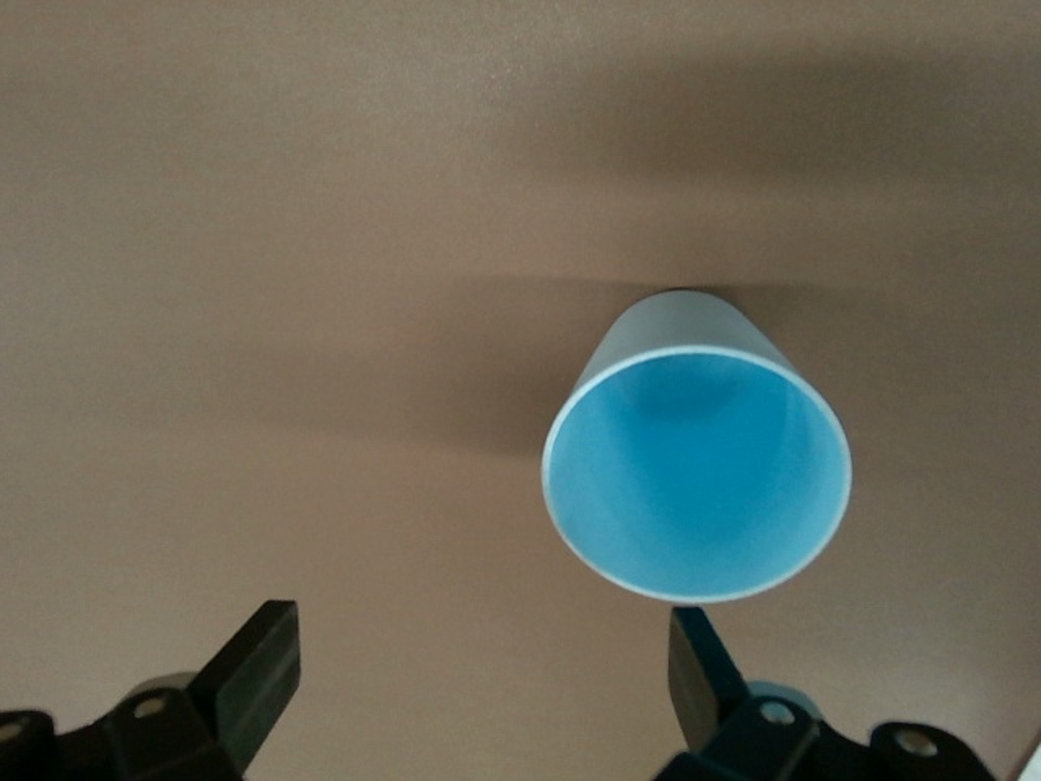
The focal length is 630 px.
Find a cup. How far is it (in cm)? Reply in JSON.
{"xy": [680, 505], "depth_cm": 20.5}
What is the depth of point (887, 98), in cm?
18.7
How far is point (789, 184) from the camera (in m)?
0.201
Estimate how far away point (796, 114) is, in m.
0.193
